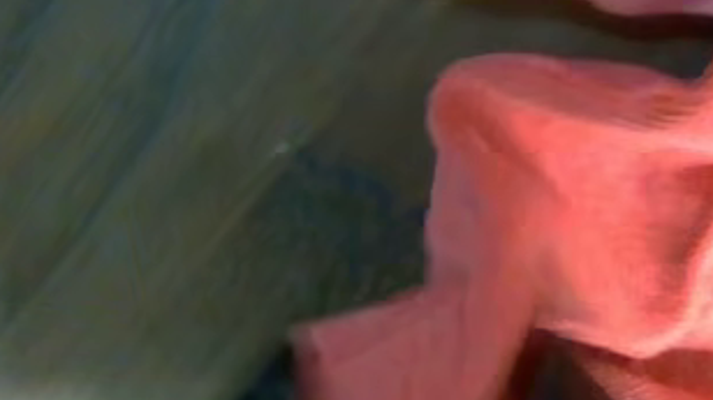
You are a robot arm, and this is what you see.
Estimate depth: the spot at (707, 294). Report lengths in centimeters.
about 8.6 cm

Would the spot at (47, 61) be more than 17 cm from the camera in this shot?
nope

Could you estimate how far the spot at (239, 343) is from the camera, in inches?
about 4.0 in

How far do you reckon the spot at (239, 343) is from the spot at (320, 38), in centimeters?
about 4.2 cm

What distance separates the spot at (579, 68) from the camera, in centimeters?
about 8.6 cm

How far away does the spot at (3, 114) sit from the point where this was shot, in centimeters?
about 9.5 cm

